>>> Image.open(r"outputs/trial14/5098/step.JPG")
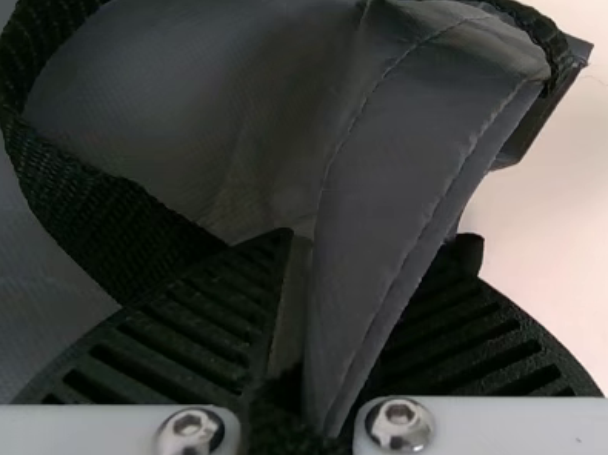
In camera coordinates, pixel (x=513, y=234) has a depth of 388mm.
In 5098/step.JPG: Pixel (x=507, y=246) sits 384mm from the camera.
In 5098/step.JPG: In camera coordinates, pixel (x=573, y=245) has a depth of 395mm.
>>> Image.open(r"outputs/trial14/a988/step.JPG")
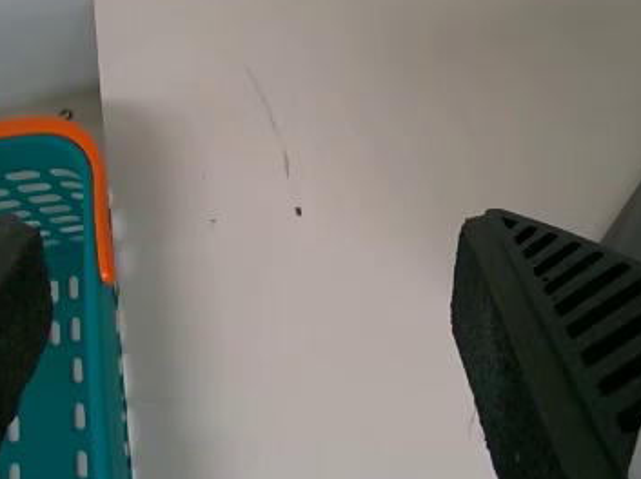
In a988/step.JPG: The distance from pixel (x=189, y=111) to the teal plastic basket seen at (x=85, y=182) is 107mm.
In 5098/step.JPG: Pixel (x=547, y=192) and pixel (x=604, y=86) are 111mm apart.
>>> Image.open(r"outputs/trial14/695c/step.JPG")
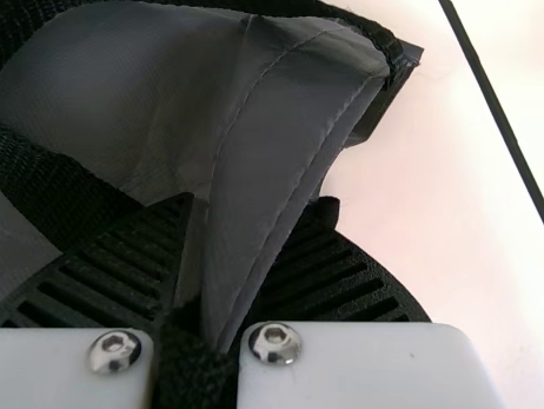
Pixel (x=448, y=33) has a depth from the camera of 489mm.
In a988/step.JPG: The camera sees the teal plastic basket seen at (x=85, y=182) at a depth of 441mm.
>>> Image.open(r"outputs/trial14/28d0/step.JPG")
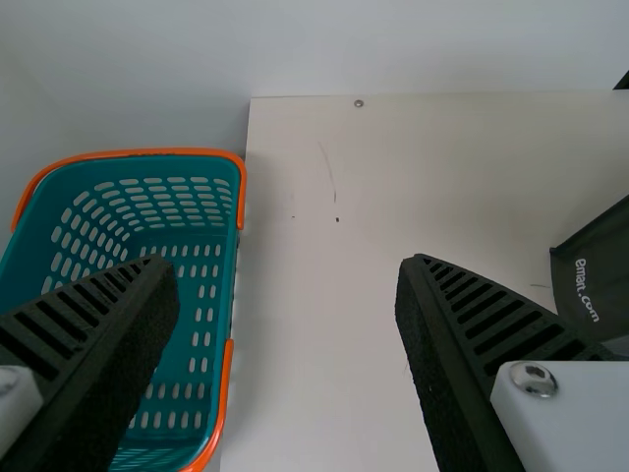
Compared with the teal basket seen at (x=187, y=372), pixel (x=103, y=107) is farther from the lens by 100mm.
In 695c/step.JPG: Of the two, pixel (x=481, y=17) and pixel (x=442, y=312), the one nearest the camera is pixel (x=442, y=312).
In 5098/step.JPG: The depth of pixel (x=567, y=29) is 441mm.
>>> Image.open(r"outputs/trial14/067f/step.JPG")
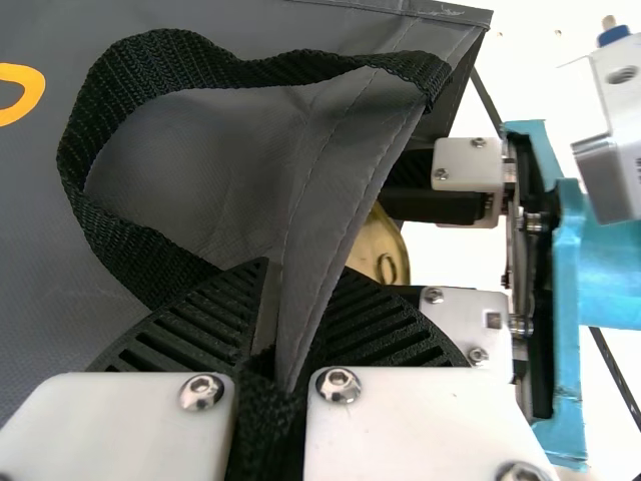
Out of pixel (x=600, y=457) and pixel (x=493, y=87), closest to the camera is pixel (x=600, y=457).
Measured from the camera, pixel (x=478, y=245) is 432mm away.
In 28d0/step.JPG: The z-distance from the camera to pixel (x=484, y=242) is 479mm.
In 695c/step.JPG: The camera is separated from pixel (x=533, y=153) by 492mm.
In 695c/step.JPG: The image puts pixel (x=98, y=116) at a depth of 293mm.
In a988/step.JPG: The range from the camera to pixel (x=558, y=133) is 481mm.
